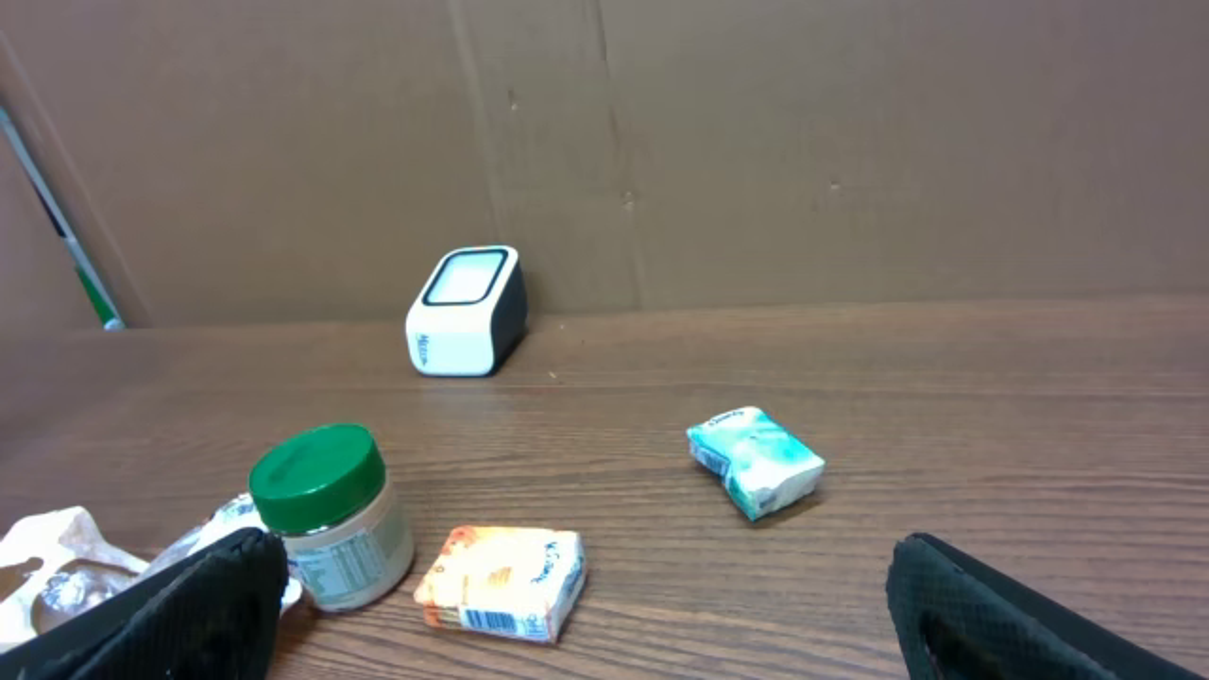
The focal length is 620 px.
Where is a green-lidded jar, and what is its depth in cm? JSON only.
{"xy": [322, 488], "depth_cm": 30.5}
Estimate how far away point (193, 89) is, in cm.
71.3
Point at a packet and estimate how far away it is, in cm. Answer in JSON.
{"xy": [766, 465], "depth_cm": 34.6}
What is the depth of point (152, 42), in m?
0.703
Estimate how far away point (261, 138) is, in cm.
71.4
